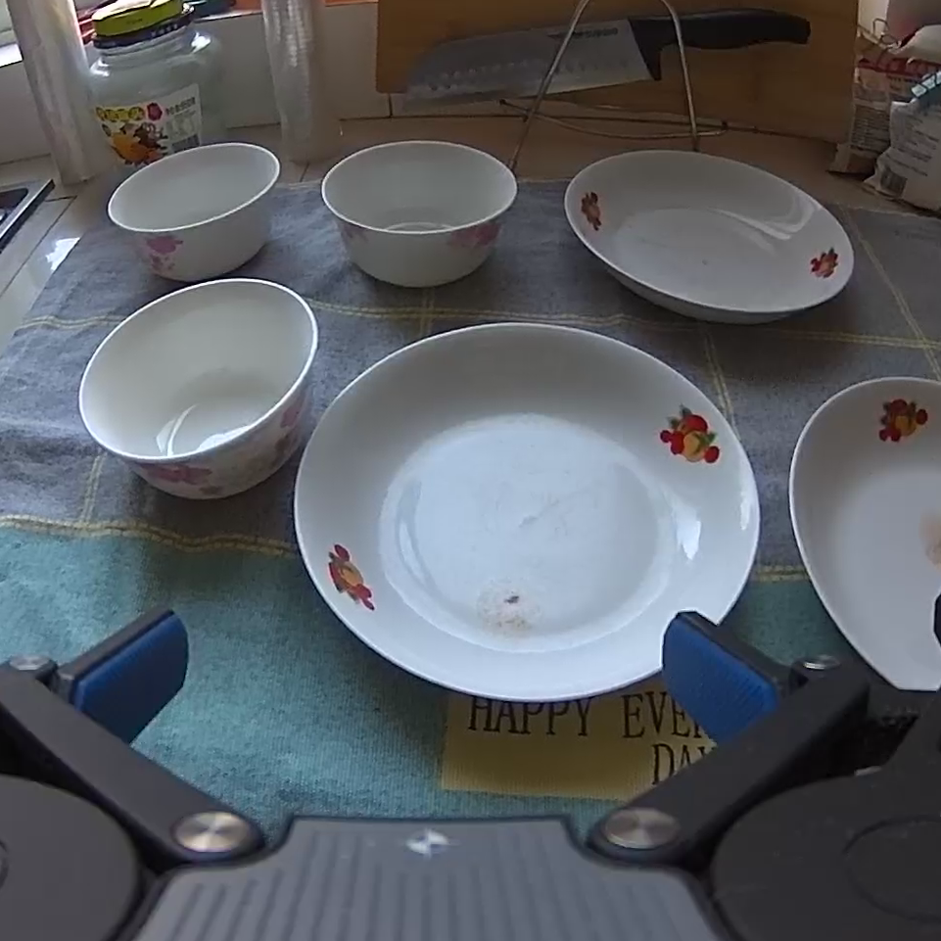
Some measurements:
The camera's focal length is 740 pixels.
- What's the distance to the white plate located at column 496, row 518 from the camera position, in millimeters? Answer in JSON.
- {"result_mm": 298}
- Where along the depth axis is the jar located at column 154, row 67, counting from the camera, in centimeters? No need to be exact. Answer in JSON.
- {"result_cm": 46}
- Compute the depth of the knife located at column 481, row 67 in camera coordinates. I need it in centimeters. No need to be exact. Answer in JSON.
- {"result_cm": 46}
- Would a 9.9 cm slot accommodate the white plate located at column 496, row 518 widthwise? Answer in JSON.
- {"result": false}
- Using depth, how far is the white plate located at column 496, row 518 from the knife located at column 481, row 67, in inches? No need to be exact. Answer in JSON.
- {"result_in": 13}
